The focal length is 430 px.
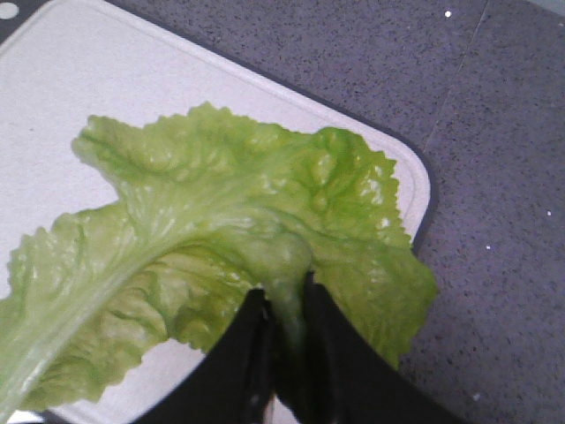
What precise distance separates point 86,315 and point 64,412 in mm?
131

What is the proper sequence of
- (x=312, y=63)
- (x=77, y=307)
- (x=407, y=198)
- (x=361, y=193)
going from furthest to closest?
(x=312, y=63), (x=407, y=198), (x=361, y=193), (x=77, y=307)

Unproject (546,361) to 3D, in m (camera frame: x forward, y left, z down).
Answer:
(0.251, -0.153, 0.091)

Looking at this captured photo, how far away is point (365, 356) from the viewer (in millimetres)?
79

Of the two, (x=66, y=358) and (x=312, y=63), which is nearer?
(x=66, y=358)

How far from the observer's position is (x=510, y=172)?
0.302m

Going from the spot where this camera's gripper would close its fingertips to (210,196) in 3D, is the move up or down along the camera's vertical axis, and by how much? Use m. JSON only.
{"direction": "up", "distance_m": 0.034}

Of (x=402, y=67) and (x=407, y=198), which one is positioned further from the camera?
(x=402, y=67)

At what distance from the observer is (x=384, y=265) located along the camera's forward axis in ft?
0.425

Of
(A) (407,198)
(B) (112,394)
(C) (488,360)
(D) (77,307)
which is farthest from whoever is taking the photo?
(A) (407,198)

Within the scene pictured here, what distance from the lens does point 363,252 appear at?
0.131m

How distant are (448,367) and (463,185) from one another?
0.386 ft

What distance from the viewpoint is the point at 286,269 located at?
121 millimetres

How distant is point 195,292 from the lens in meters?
0.131

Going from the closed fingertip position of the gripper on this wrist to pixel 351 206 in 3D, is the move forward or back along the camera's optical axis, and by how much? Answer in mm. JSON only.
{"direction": "forward", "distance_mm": 28}

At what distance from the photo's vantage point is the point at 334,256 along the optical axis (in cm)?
13.0

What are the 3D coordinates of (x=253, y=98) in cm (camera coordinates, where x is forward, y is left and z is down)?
(30.0, 1.8, -7.1)

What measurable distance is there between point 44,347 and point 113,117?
19.9 centimetres

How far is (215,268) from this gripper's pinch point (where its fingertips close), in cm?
2.8

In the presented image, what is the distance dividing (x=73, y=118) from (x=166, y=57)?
7.6 centimetres

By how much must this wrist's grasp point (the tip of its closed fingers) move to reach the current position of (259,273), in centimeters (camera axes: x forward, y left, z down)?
(0.7, 0.9, -1.2)

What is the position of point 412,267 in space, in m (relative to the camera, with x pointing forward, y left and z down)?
(0.133, -0.041, 0.020)

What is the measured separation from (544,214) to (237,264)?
0.815 ft

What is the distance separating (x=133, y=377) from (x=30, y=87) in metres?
0.197

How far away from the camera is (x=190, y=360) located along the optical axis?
0.228 meters

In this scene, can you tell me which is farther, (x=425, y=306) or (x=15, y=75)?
(x=15, y=75)

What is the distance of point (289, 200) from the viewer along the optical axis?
0.459 feet
